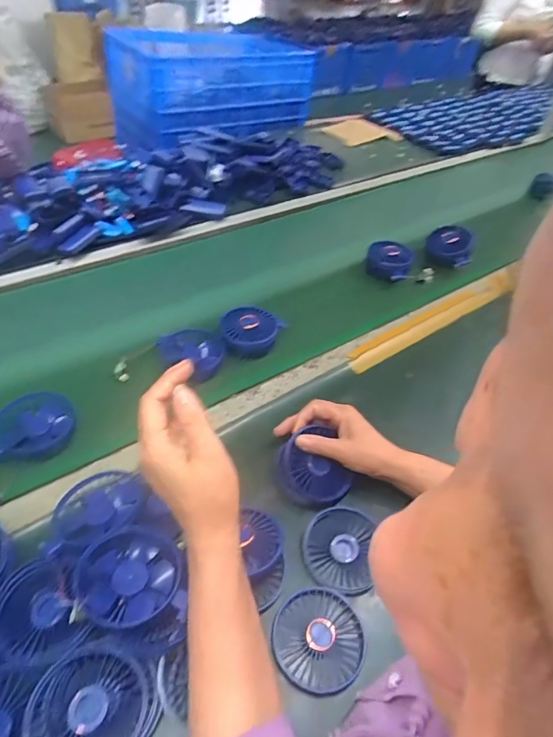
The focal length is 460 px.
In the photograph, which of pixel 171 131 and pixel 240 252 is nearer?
pixel 240 252

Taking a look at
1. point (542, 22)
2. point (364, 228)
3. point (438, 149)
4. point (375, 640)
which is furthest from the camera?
point (542, 22)

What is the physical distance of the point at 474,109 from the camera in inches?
62.98

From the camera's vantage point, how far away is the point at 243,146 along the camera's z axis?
105.3cm

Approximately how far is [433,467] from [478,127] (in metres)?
1.399

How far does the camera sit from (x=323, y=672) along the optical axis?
416mm

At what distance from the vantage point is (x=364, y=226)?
1.112 metres

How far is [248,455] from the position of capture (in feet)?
1.792

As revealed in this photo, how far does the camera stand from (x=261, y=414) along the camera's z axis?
1.908 feet

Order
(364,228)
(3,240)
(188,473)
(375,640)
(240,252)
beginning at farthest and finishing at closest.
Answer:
(364,228) → (240,252) → (3,240) → (375,640) → (188,473)

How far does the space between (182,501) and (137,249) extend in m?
0.648

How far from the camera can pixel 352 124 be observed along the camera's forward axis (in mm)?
1434

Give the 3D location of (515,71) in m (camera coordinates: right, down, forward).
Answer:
(1.028, -1.278, 1.960)

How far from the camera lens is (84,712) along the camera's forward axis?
0.359 meters

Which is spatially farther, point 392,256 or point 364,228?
point 364,228

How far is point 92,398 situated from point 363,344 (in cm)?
40.6

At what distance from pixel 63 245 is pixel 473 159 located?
1109 millimetres

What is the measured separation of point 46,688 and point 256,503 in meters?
0.248

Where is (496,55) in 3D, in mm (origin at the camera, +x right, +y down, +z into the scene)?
(911, -1293, 1884)

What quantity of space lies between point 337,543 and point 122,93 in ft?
5.379

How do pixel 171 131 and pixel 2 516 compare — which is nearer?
pixel 2 516

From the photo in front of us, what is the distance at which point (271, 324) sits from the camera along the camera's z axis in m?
0.696

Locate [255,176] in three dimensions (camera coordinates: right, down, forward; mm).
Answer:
(-47, -438, 1036)
